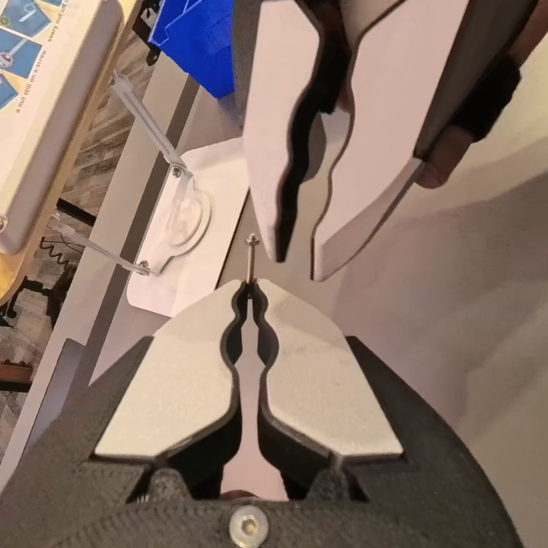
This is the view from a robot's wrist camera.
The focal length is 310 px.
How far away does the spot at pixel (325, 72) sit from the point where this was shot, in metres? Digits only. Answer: 0.122
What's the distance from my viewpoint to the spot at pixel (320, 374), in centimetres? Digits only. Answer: 8.0
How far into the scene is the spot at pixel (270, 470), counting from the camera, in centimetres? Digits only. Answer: 21.8
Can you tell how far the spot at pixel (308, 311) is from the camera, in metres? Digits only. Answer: 0.105
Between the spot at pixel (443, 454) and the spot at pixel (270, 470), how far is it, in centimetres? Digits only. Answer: 19.5
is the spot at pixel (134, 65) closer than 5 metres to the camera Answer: Yes.
